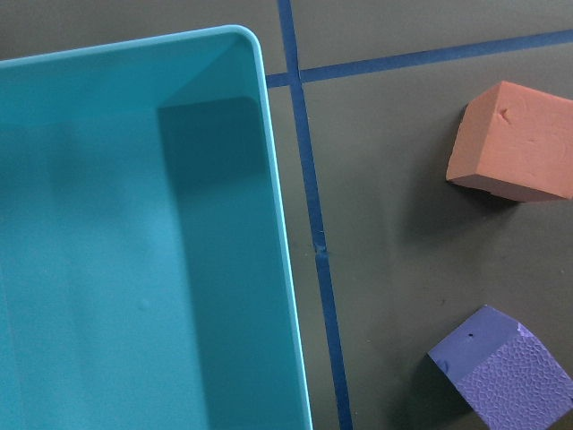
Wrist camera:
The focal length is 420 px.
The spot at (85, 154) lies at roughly 12.7 inches from the camera.
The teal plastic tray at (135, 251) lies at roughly 12.8 inches from the camera.
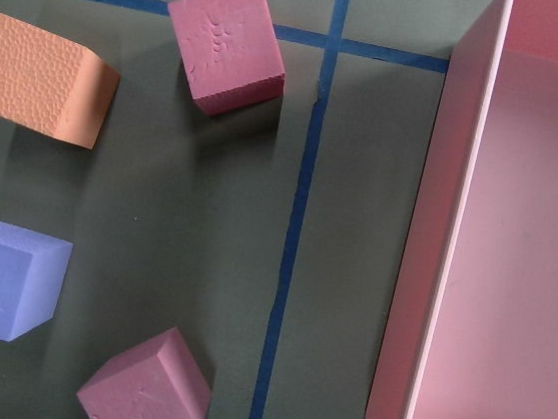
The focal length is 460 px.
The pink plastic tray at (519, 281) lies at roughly 13.8 inches from the camera.
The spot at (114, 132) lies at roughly 13.6 inches from the camera.
